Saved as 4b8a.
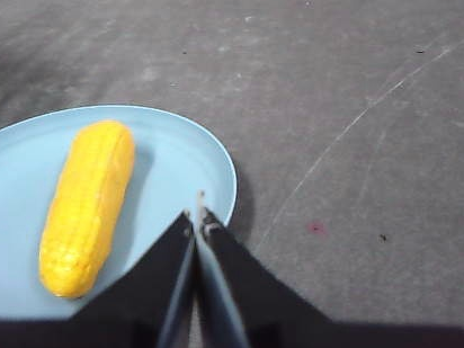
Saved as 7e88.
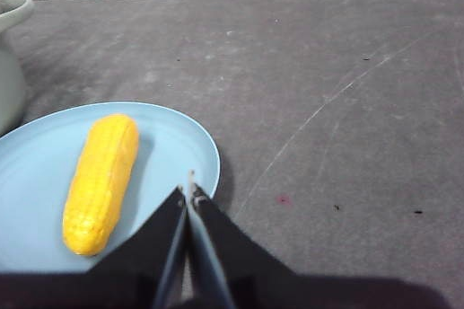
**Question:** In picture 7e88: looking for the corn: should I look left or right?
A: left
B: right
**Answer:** A

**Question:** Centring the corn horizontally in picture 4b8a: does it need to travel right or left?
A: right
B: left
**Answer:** A

